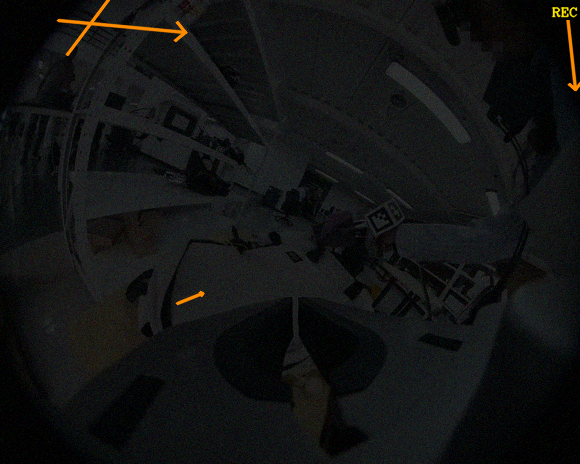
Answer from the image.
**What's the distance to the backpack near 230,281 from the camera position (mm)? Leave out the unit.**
203

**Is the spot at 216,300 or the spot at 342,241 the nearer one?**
spot at 216,300

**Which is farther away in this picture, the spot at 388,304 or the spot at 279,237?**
spot at 388,304

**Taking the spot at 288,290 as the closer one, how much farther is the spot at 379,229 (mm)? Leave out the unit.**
85

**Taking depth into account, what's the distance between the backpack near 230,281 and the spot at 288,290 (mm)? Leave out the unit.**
102

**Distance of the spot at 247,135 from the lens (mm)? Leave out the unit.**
1526

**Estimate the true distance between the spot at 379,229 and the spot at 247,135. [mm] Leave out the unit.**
1915

